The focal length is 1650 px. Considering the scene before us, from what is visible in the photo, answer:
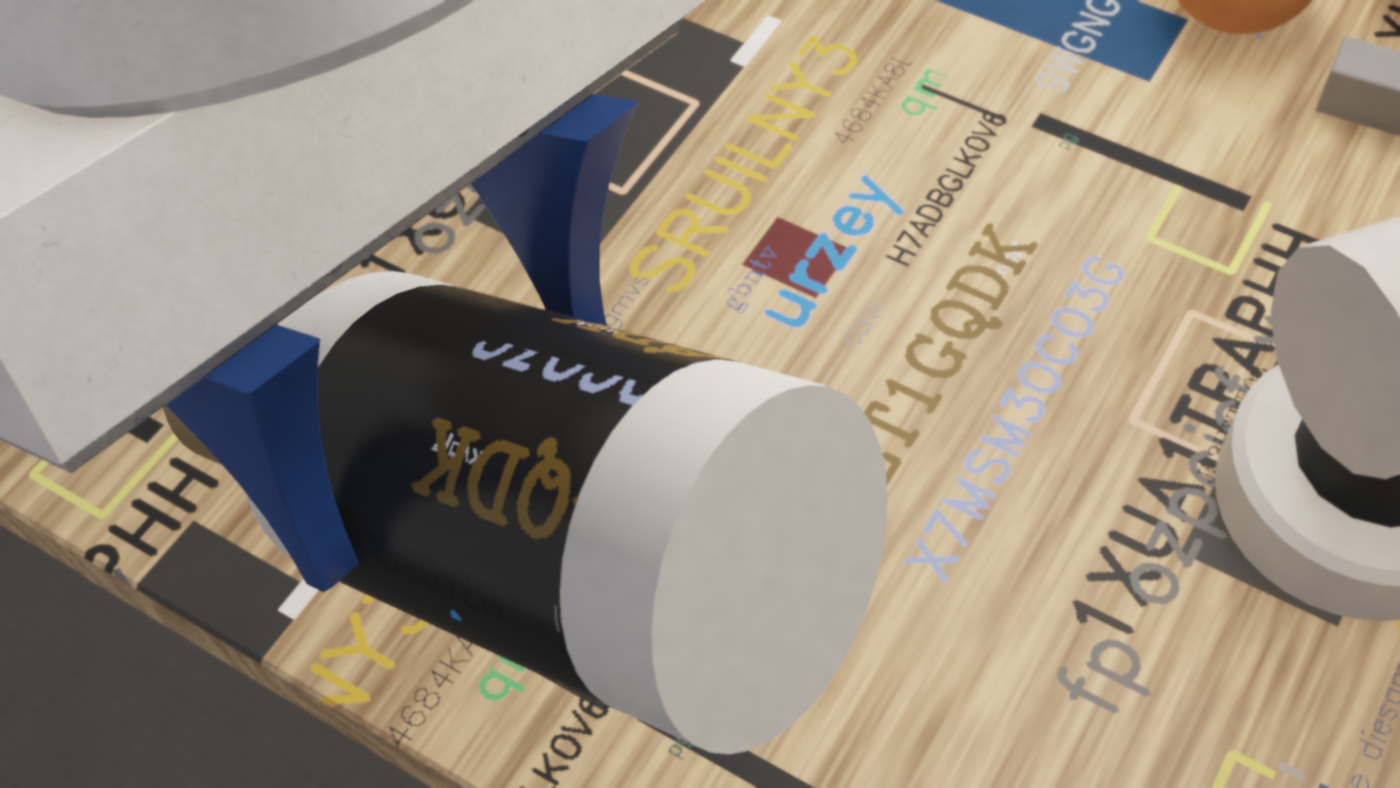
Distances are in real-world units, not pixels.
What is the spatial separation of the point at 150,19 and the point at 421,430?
2.73 inches

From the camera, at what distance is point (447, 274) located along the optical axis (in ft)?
2.344

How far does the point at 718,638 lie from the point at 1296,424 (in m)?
0.473

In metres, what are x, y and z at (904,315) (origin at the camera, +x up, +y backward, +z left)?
(0.033, -0.696, -0.086)

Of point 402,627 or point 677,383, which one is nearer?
point 677,383

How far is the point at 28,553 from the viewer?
1.670 meters

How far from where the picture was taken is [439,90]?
203 millimetres

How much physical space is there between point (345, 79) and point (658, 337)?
502mm

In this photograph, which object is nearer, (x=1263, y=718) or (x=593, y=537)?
(x=593, y=537)

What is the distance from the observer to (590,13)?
0.220 metres

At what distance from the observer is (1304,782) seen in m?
0.577

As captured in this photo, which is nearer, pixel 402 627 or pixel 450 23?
pixel 450 23

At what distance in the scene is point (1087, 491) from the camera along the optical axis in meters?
0.646

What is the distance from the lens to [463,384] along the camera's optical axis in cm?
21.8

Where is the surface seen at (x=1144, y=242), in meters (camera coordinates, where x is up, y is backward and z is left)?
(0.066, -0.716, -0.193)

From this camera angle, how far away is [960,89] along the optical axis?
770 mm

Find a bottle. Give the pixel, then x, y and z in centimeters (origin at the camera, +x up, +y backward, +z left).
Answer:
(597, 502), at (-1.3, -19.8, 1.2)

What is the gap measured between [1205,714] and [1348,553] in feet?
0.251
